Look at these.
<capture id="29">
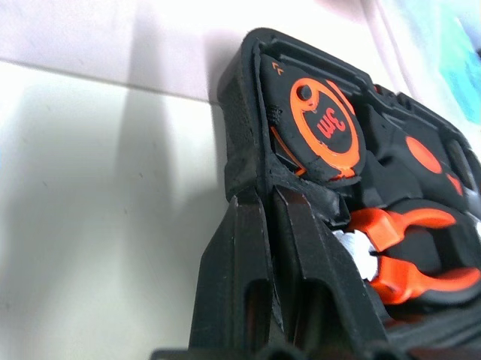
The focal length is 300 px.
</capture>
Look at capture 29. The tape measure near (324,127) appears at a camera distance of 0.119 meters.
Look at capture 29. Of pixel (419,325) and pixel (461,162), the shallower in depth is pixel (419,325).
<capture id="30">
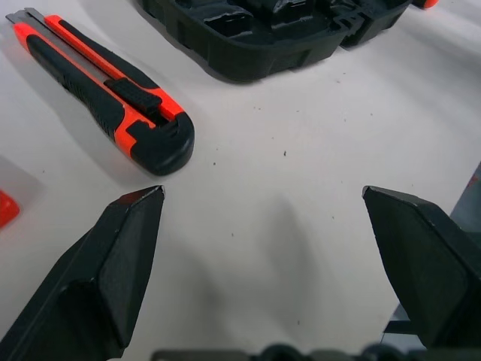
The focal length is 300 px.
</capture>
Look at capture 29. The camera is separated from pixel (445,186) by 0.159 meters.
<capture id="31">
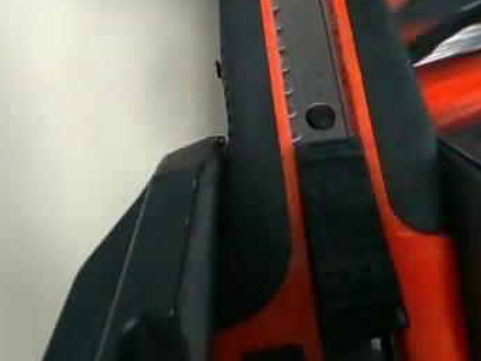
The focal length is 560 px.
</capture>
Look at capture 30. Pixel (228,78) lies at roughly 0.191 meters from the camera.
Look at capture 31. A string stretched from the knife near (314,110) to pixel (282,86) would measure 0.008 meters.
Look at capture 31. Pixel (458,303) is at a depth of 0.078 meters.
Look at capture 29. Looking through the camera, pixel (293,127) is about 0.109 meters away.
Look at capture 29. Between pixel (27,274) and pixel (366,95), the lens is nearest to pixel (27,274).
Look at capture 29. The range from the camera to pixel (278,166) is 0.104 meters.
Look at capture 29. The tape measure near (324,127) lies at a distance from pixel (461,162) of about 0.137 meters.
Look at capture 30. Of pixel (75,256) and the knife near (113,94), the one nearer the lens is pixel (75,256).
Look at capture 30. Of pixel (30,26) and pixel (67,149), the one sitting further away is pixel (30,26).
